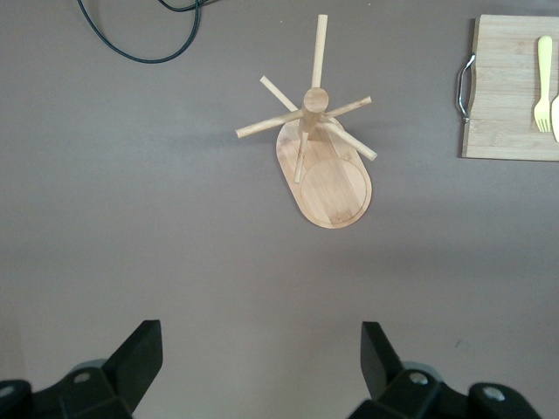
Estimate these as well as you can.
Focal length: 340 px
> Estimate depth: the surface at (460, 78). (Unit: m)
The depth is 0.587 m.
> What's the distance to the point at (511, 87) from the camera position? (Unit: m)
About 0.579 m.
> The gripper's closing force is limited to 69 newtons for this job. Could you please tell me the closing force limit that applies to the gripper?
The gripper's closing force is limited to 69 newtons.
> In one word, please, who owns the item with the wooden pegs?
Unknown
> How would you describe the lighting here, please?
Soft and fairly even
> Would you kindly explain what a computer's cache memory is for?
Cache memory keeps frequently used data close to the processor so that it can be reached more quickly.
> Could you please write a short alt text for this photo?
A wooden stand with several pegs sits on a plain grey surface, with a board and utensils to the right and black gripper parts below.
